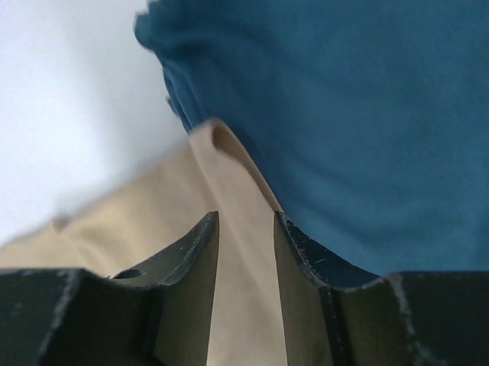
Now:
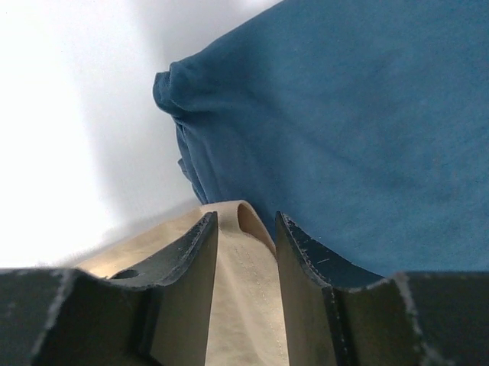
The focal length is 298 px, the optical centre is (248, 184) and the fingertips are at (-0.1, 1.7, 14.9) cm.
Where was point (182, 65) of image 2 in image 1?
[160, 3]
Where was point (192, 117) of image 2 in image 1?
[173, 52]
